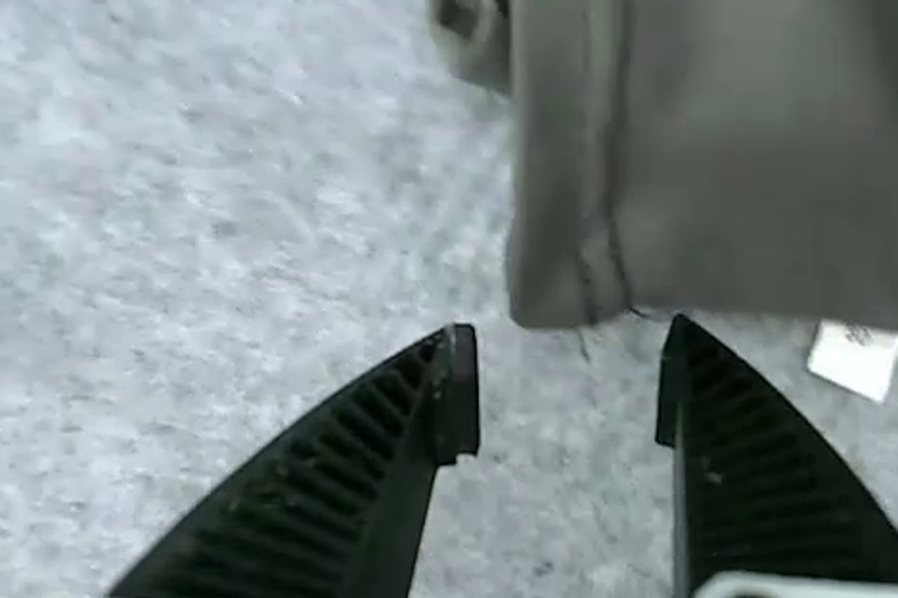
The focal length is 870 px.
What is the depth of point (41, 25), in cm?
14.7
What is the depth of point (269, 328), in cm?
16.6
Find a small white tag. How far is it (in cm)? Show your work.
Location: (854, 355)
Edges: (814, 339), (893, 370)
Apparent size = √((893 − 814)² + (370 − 339)²) = 85 px
True size ≈ 1.7 cm
Distance from the camera = focal length × true size / apparent size = 870 × 1.7 / 85 = 17.4 cm
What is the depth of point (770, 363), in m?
0.167
